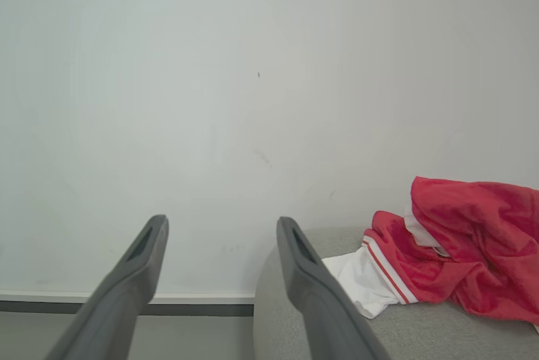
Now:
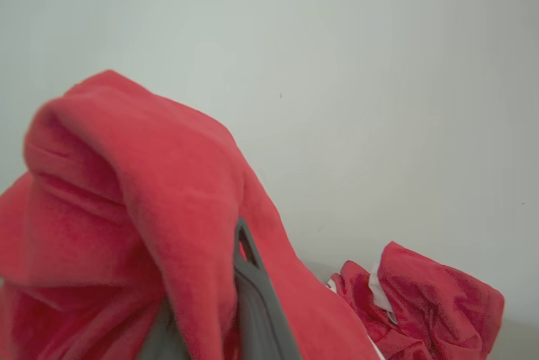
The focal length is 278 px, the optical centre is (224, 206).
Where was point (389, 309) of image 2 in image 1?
[434, 245]
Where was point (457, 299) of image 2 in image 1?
[501, 211]
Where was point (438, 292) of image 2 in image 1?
[481, 209]
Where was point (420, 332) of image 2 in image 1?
[473, 256]
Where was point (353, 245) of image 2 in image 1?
[370, 200]
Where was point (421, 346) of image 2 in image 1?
[482, 267]
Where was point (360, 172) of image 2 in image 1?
[357, 127]
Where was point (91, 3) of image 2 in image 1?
[47, 40]
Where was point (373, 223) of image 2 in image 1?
[384, 172]
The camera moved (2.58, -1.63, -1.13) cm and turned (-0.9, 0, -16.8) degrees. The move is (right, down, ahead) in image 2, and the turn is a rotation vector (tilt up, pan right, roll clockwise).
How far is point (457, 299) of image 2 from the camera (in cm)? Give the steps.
Same point in image 1: (501, 211)
Lens distortion: too large to triangulate
Depth ≈ 29.1 cm
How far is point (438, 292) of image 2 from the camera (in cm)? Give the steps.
Same point in image 1: (481, 209)
Lens distortion: too large to triangulate
Depth ≈ 28.9 cm
